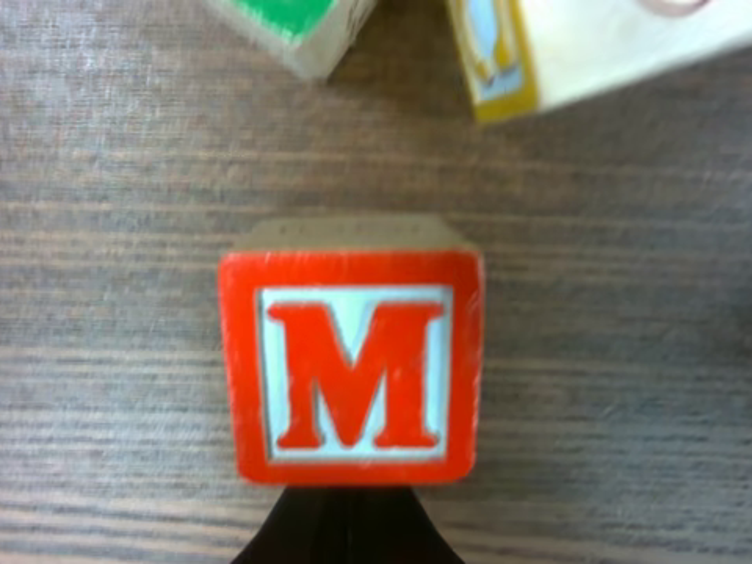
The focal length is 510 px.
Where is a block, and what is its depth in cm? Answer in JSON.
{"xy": [354, 290], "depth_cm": 5.9}
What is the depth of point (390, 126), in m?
0.081
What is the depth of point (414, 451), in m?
0.066
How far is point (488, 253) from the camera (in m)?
0.086
